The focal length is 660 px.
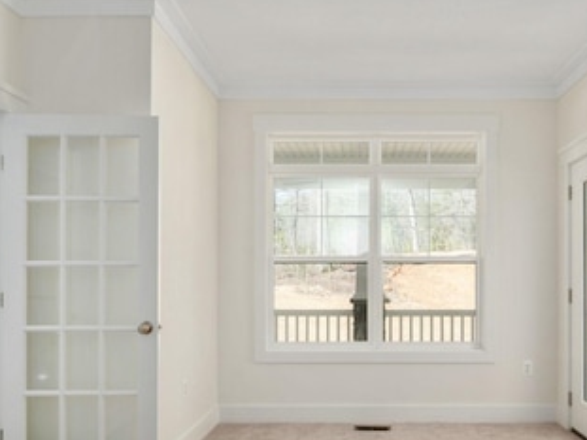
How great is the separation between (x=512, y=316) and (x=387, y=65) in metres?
2.21

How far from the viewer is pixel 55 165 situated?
386 centimetres

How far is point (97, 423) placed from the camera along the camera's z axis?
3726mm

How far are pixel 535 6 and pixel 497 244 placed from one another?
2.06 meters

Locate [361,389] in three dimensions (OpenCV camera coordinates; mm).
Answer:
(557, 1384, 5307)

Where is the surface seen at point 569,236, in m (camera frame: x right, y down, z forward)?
(2.12, 0.12, 4.84)

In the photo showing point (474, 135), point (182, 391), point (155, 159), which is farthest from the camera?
point (474, 135)

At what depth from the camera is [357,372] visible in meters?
5.32

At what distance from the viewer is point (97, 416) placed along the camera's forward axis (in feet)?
12.2

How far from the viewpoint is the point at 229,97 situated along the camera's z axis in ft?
18.4

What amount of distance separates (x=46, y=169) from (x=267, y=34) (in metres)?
1.57

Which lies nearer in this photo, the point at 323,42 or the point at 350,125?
the point at 323,42

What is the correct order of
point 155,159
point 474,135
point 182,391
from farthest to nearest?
point 474,135 → point 182,391 → point 155,159

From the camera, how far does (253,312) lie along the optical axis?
17.9ft

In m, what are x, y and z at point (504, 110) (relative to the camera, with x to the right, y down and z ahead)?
(1.73, -0.90, 5.30)

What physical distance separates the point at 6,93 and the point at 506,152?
11.6 feet

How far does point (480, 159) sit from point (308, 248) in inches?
63.5

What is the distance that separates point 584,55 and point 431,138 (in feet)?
4.65

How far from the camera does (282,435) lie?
4.90 m

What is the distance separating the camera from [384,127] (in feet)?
17.7

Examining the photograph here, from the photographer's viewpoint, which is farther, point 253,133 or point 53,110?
point 253,133

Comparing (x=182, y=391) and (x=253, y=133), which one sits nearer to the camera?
(x=182, y=391)

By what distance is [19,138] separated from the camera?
3.81 meters
